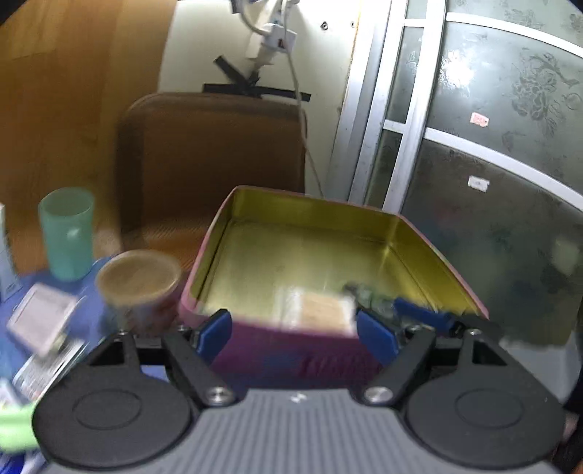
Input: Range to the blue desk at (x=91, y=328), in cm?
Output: 20 cm.
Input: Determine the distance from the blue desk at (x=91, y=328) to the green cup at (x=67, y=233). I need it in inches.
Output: 4 in.
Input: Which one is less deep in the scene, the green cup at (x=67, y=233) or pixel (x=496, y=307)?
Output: The green cup at (x=67, y=233).
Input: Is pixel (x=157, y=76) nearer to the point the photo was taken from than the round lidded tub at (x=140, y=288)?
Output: No.
